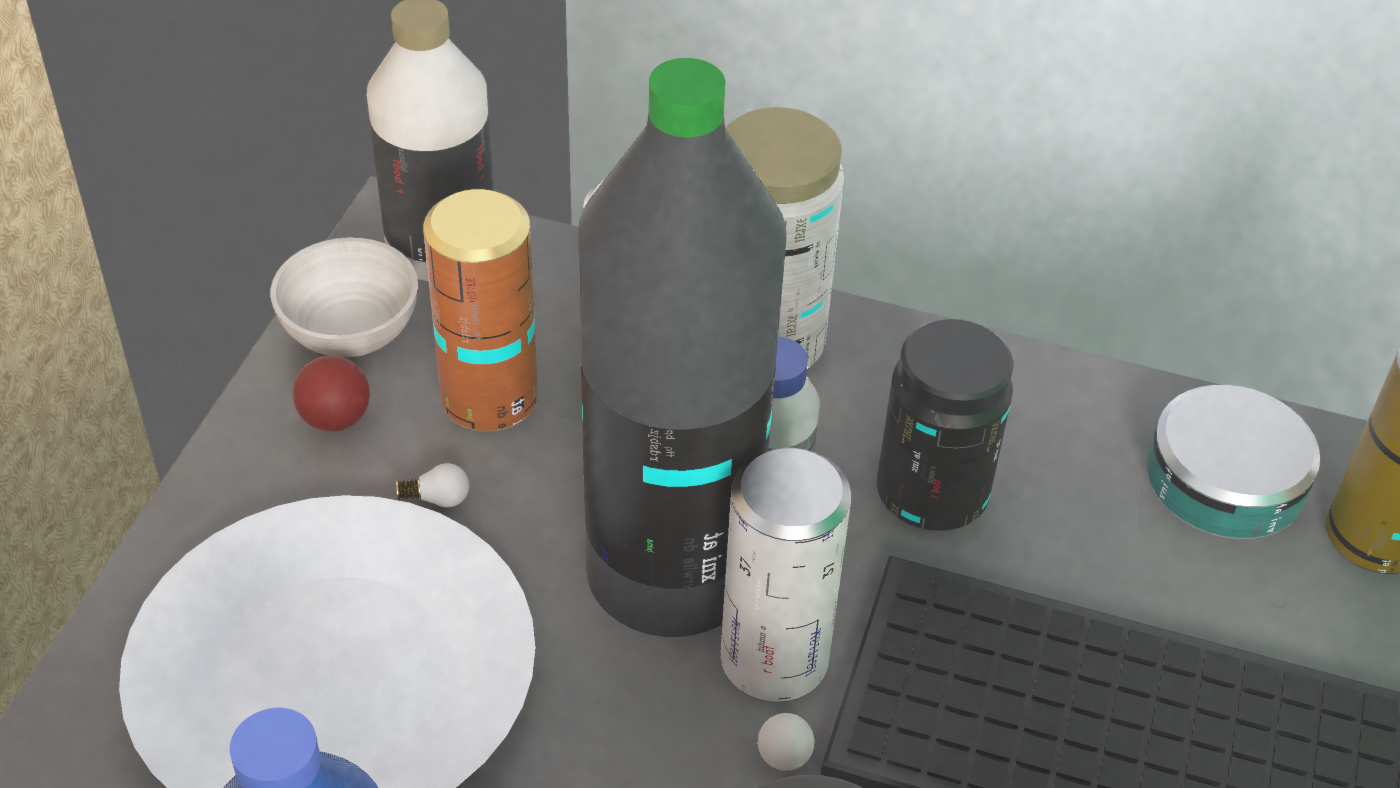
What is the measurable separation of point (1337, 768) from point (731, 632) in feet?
0.946

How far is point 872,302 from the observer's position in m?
1.109

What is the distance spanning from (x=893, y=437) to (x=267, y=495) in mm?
328

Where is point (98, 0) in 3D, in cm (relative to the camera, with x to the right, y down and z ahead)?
(-84.4, -55.2, 266.8)

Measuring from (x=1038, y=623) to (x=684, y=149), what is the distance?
328mm

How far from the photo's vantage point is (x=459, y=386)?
1.005 metres

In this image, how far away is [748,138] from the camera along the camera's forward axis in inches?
38.53

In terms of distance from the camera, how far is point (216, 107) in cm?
251.6

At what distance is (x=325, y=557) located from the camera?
3.151 ft

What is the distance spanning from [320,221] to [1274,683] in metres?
1.677

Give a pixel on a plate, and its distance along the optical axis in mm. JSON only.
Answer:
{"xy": [332, 643], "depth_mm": 930}

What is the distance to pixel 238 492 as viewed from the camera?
0.998 m

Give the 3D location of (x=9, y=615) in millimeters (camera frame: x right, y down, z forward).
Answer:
(-487, 156, 1342)

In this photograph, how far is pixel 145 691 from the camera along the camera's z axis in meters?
0.895

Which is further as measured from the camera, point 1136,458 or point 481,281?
point 1136,458

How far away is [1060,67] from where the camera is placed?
1.391m

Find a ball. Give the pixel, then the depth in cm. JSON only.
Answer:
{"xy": [331, 393], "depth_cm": 100.0}

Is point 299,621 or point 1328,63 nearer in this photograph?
point 299,621

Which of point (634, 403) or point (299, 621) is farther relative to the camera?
point (299, 621)
